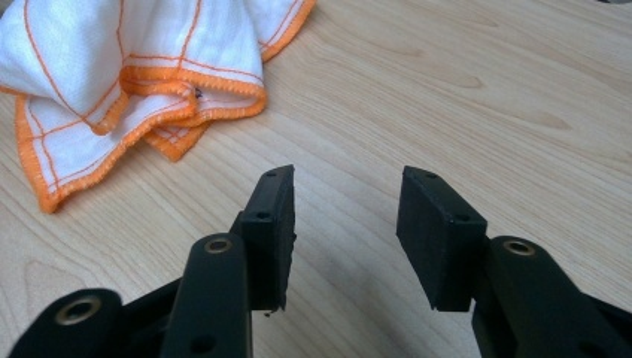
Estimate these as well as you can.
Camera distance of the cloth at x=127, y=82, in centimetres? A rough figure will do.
Depth: 16 centimetres.

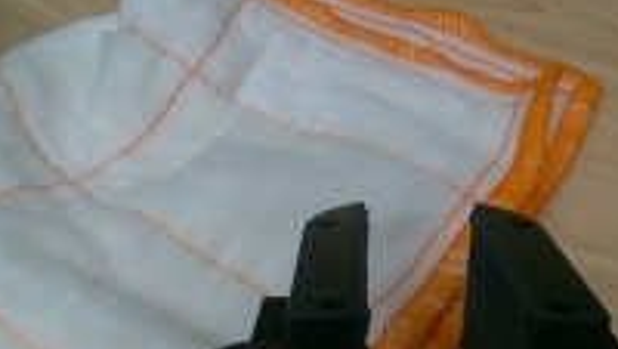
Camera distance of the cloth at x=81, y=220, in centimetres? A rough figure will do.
Depth: 16 centimetres.

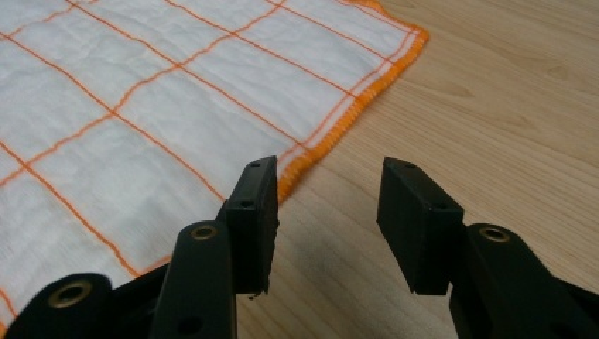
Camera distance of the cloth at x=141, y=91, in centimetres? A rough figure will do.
Depth: 17 centimetres.

